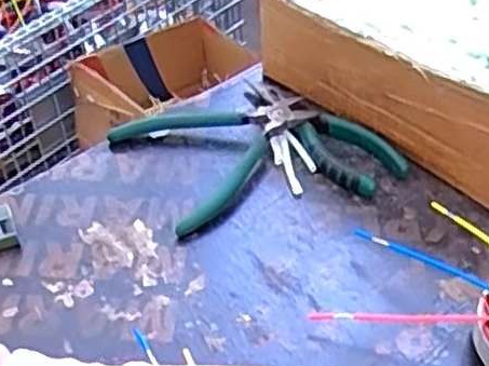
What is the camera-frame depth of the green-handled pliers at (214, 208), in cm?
56.0
